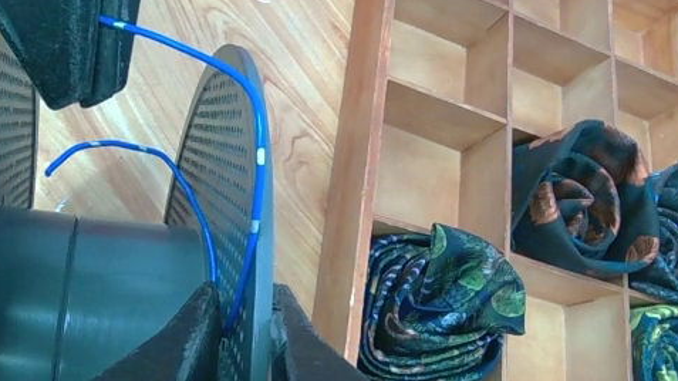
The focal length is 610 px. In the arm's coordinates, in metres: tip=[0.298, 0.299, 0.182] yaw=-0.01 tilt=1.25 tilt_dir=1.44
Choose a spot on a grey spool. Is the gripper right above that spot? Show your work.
Grey spool: at (36, 290)
Where the gripper would land: (138, 374)
Gap right in the picture ≈ -0.049 m
Gap up in the picture ≈ 0.008 m
Picture right, in the arm's axes = (cos(yaw), sin(yaw)) = (cos(-0.01), sin(-0.01)) = (1.000, -0.010)
Picture up, in the arm's axes = (-sin(yaw), cos(yaw)) = (0.010, 1.000)
Move = gap right × picture right + gap up × picture up = -0.049 × (1.000, -0.010) + 0.008 × (0.010, 1.000) = (-0.049, 0.008) m
New position = tip + move = (0.298, 0.299) + (-0.049, 0.008) = (0.249, 0.307) m
Distance to move = √((-0.049)² + 0.008²) = 0.050 m
Lined up (within 0.02 m)? 0.050 ≥ 0.02, so no
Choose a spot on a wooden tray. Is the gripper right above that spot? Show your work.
Wooden tray: at (522, 37)
Where the gripper would land: (138, 374)
Gap right in the picture ≈ 0.232 m
Gap up in the picture ≈ 0.228 m
Picture right, in the arm's axes = (cos(yaw), sin(yaw)) = (cos(-0.01), sin(-0.01)) = (1.000, -0.010)
Picture up, in the arm's axes = (-sin(yaw), cos(yaw)) = (0.010, 1.000)
Move = gap right × picture right + gap up × picture up = 0.232 × (1.000, -0.010) + 0.228 × (0.010, 1.000) = (0.234, 0.226) m
New position = tip + move = (0.298, 0.299) + (0.234, 0.226) = (0.532, 0.525) m
Distance to move = √(0.234² + 0.226²) = 0.325 m
Lined up (within 0.02 m)? 0.325 ≥ 0.02, so no
